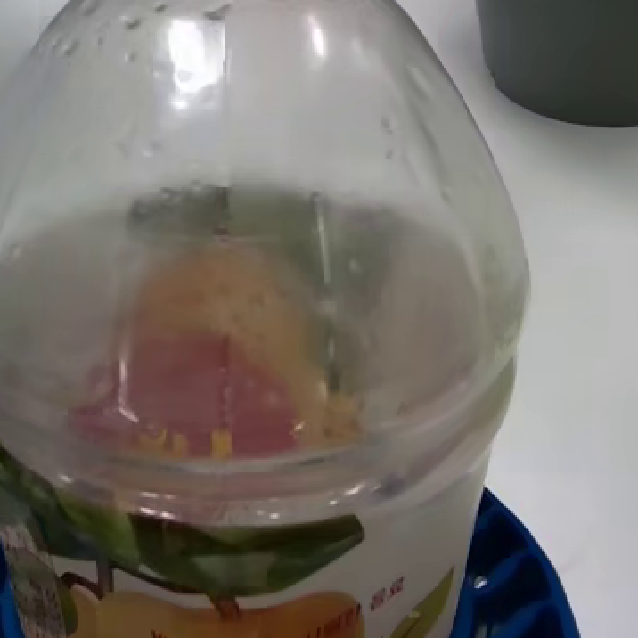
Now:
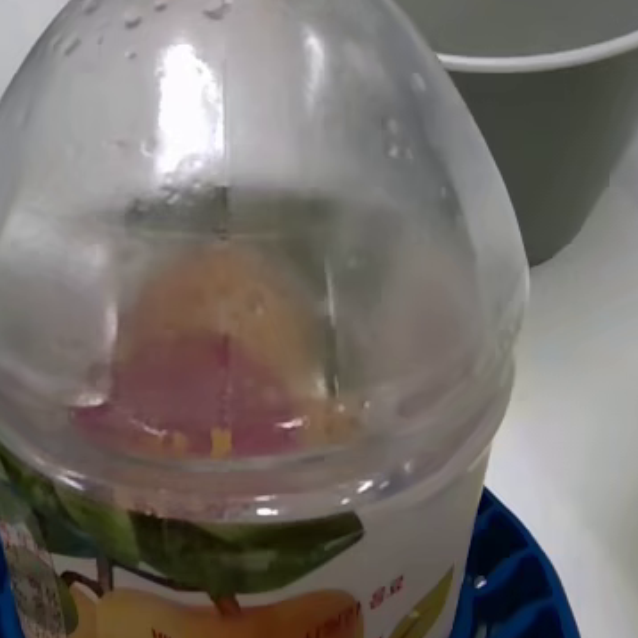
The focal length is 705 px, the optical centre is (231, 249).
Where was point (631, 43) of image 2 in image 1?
out of view
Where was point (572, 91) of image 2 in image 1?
out of view
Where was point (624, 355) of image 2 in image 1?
out of view
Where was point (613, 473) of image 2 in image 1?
out of view
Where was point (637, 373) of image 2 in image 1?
out of view
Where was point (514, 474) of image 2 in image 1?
out of view
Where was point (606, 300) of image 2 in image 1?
out of view
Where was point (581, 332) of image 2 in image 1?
out of view
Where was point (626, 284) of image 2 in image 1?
out of view
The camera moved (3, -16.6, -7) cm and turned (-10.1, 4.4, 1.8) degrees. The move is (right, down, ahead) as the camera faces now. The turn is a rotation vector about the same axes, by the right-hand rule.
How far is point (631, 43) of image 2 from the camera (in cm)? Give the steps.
In image 1: out of view, so can't triangulate
Depth ~ 25.7 cm
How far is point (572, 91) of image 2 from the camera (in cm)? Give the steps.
In image 1: out of view, so can't triangulate
Depth ~ 27.7 cm
